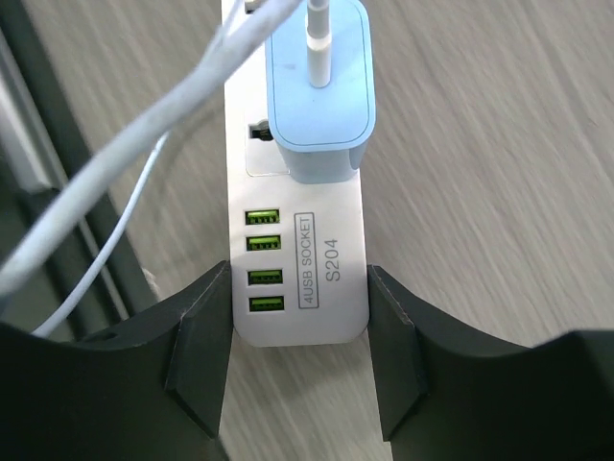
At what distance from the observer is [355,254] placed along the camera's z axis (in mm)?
135

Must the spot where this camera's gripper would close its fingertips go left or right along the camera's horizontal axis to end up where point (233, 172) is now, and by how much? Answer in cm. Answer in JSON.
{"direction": "left", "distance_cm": 2.5}

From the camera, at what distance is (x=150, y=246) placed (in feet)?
0.522

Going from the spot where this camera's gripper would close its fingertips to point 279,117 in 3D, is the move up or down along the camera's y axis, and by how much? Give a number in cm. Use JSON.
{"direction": "up", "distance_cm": 4.7}

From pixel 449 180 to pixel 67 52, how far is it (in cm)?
18.1

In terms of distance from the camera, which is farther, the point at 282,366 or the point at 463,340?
the point at 282,366

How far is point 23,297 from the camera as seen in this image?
14.5 cm

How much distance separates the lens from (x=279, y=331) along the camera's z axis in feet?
0.435

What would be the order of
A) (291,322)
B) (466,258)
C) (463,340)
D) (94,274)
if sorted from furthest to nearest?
(466,258), (94,274), (291,322), (463,340)

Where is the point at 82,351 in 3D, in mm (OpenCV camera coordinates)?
(-29, 15, 47)

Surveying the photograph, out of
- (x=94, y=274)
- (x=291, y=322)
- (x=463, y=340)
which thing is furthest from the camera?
(x=94, y=274)

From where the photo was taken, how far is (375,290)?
0.126 metres

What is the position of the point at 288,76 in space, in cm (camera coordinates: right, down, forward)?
(-0.5, -4.0, 9.8)

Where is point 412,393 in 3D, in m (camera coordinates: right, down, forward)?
(0.023, 0.036, 0.084)

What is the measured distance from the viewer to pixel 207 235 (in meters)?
0.162

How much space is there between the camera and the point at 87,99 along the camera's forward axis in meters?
0.161

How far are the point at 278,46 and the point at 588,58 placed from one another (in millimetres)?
188

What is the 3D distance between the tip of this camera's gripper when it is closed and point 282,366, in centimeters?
4.3

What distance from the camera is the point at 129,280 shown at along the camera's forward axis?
0.518 feet

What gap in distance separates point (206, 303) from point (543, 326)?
16.1 centimetres

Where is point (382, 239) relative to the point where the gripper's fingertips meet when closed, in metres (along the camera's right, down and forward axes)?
(0.037, -0.014, 0.023)

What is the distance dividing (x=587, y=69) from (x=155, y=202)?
0.226m

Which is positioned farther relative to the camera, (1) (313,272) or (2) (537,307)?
(2) (537,307)

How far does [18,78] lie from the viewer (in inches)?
6.21

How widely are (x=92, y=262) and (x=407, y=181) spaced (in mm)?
143

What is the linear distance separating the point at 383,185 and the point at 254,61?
0.254ft
